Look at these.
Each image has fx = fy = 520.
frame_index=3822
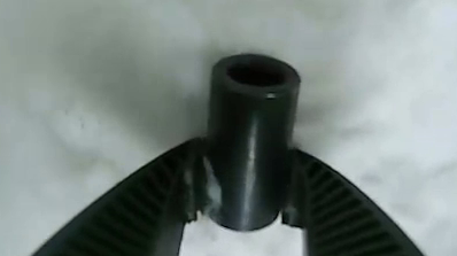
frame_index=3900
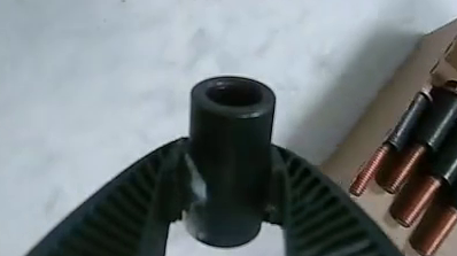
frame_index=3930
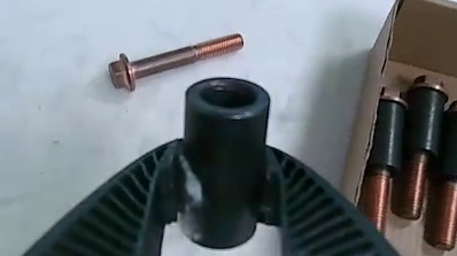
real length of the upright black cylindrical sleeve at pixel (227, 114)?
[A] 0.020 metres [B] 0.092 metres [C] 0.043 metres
C
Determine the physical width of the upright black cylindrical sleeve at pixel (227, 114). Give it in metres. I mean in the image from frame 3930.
0.020 metres
